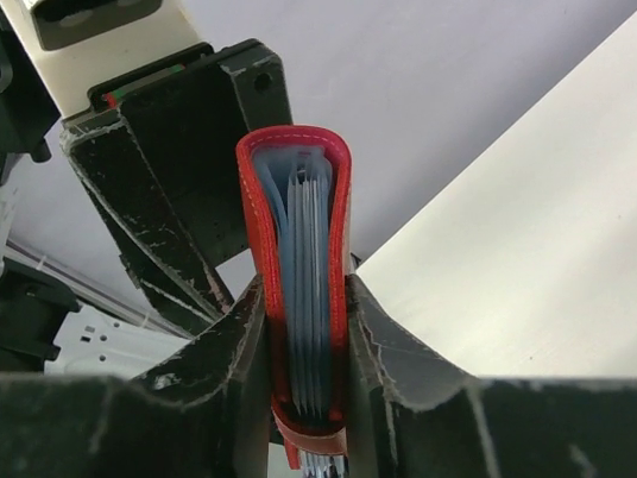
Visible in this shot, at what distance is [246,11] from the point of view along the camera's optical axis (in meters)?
0.594

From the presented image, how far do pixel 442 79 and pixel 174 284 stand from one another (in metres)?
0.560

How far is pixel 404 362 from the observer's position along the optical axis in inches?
3.31

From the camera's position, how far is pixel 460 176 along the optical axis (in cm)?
69.2

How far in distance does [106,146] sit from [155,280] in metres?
0.064

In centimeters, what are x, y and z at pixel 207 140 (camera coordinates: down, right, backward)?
(-3.8, -4.3, -19.5)

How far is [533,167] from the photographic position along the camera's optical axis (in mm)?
597

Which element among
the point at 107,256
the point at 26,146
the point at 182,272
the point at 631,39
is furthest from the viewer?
the point at 107,256

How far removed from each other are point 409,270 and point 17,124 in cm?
50.0

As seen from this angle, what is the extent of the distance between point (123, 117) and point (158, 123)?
0.046ft

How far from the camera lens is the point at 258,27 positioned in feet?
1.987

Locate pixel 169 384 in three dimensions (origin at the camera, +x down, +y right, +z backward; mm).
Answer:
(21, -21, -73)

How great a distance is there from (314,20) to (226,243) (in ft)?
1.534

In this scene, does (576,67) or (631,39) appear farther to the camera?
(576,67)

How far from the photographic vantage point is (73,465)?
0.031 m

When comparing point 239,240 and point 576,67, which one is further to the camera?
point 576,67

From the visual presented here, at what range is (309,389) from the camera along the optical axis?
118mm

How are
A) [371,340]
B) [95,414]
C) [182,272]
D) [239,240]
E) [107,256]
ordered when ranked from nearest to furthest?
[95,414]
[371,340]
[182,272]
[239,240]
[107,256]

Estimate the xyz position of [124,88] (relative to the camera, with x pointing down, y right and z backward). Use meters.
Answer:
(-0.053, -0.068, -0.178)

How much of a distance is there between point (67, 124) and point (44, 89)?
0.117m

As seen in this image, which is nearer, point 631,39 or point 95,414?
point 95,414

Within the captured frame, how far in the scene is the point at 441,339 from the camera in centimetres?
56.1

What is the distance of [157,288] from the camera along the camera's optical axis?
0.696 feet
